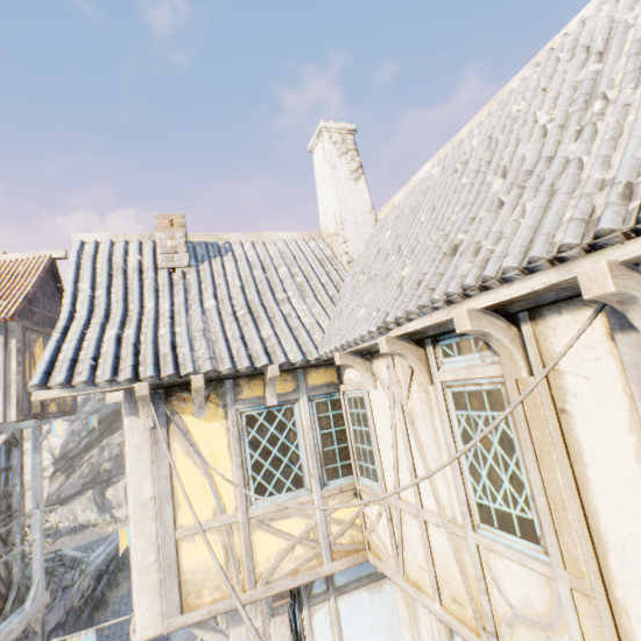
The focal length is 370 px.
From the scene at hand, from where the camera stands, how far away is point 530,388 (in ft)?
7.25

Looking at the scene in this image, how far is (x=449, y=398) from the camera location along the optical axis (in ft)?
11.8

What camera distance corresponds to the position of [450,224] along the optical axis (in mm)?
3951

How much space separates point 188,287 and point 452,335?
464cm

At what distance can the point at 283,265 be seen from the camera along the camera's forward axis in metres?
7.43

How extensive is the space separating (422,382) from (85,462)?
47656 mm

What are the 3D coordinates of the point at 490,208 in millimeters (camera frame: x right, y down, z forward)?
(1531, -1024, 3359)

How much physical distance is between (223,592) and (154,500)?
147cm

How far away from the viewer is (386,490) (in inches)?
194

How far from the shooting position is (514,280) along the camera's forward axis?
8.05 ft

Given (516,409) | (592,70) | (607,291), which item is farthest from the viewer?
(592,70)

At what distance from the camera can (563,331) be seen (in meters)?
2.49

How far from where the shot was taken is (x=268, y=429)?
5.47 m

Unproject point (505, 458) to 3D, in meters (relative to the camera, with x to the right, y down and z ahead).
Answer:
(1.48, 1.10, 3.06)

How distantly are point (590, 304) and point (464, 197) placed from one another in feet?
7.15

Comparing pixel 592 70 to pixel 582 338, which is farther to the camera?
pixel 592 70

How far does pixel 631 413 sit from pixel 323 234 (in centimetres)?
716

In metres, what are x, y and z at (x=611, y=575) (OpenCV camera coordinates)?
(1.80, 1.57, 2.38)

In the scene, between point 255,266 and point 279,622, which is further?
point 255,266

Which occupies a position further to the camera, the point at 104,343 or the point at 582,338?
the point at 104,343

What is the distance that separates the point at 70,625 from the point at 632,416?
69.5 ft

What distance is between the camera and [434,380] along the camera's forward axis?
3734 millimetres

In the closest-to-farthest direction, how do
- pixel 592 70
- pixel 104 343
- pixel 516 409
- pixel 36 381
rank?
pixel 516 409 → pixel 592 70 → pixel 36 381 → pixel 104 343
